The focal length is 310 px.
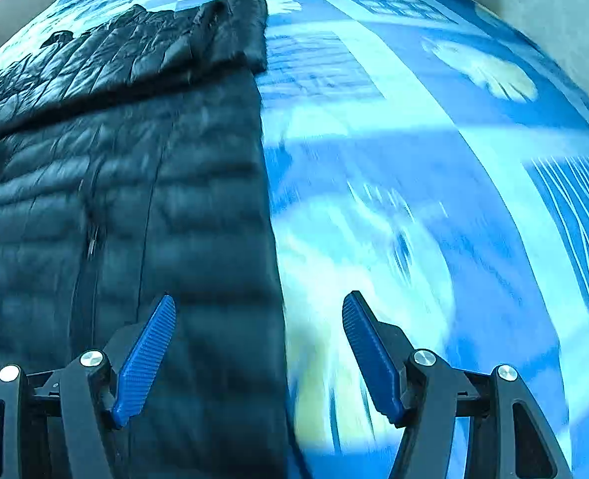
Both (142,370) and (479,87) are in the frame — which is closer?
(142,370)

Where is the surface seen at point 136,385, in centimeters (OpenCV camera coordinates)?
(-4.2, 4.1, 6.9)

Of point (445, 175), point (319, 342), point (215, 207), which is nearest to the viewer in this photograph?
point (319, 342)

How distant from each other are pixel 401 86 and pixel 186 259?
0.223 meters

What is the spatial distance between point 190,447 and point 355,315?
0.274 ft

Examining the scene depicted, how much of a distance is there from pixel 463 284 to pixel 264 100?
0.620ft

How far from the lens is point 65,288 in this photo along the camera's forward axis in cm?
13.1

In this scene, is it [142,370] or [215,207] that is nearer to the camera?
[142,370]

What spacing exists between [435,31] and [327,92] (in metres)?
0.250

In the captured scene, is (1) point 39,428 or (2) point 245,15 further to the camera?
(2) point 245,15

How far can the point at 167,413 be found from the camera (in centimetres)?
10.4

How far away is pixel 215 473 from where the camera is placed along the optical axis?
0.301ft

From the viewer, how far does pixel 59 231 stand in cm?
14.8

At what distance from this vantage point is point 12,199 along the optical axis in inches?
6.30

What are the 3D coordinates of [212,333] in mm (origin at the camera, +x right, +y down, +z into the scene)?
(-34, 40, 123)

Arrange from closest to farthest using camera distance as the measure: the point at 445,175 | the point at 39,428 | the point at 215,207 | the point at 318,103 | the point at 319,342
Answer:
the point at 39,428
the point at 319,342
the point at 215,207
the point at 445,175
the point at 318,103

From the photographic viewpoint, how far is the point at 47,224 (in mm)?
150

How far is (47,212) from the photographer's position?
0.154 meters

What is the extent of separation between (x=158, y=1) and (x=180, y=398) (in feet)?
2.164

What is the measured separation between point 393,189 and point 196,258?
0.118 m

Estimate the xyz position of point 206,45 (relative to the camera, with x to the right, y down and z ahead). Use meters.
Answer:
(-0.074, -0.170, 0.221)

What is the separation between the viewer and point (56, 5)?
2.492ft

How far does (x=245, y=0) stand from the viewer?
0.900 feet
